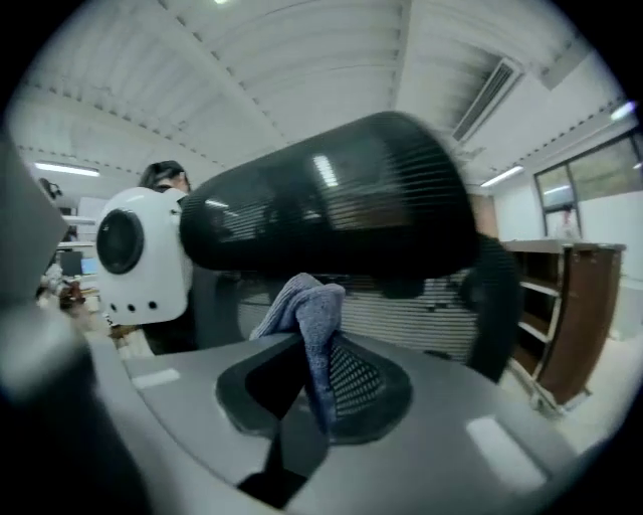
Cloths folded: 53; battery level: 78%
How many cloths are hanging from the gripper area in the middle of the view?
There is one cloth.

Can you tell how far pixel (342, 370) is from the camera in cm? Number only.
7.8

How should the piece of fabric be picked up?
Pinch a fold gently and lift

Please tell me the depth of pixel (337, 320) as seen from the camera. (in cm) Number only.
9.4

Estimate the distance that separates pixel (342, 370) and the cloth at (306, 313). (in cm) Number only.
4.2

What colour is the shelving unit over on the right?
Dark brown with lighter edges

5 centimeters — is the cloth at (306, 313) closer than that to the camera? (yes/no)
no

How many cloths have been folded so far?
So far, 53 cloths have been folded.

